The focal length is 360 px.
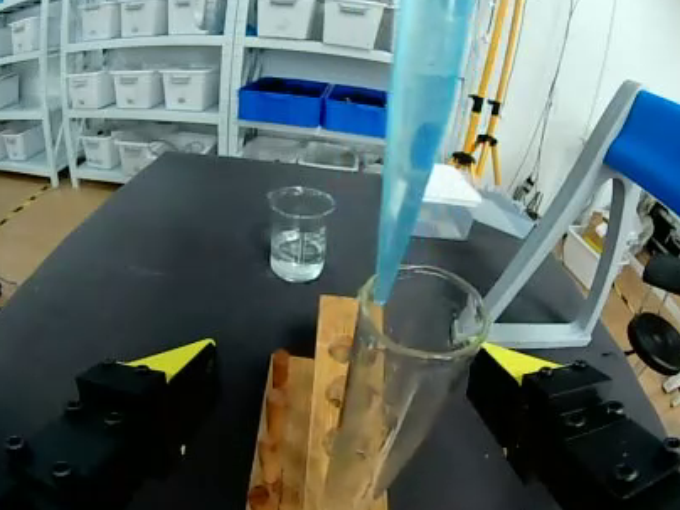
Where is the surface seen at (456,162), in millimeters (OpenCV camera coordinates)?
(565, -440, 1608)

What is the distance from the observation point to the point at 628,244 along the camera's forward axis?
77.92 inches

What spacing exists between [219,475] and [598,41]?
2.975 m

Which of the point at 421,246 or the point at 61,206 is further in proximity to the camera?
the point at 61,206

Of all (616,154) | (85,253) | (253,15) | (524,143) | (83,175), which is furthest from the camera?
(524,143)

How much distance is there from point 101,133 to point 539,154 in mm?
3056

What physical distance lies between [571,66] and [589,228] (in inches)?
45.87

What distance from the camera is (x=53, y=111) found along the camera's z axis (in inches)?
67.12

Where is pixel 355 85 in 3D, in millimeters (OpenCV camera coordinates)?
(97, -1058, 2039)

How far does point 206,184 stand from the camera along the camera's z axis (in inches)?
20.95

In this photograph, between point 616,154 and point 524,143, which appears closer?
point 616,154

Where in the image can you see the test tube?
(394, 403)

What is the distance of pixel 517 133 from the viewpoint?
215.6 centimetres

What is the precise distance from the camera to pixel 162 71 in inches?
60.83

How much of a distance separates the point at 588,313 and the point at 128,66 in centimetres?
265.0

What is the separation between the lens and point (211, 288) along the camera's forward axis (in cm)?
34.4

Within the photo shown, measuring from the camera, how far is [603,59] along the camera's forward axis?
1781 millimetres

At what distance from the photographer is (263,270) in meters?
0.382
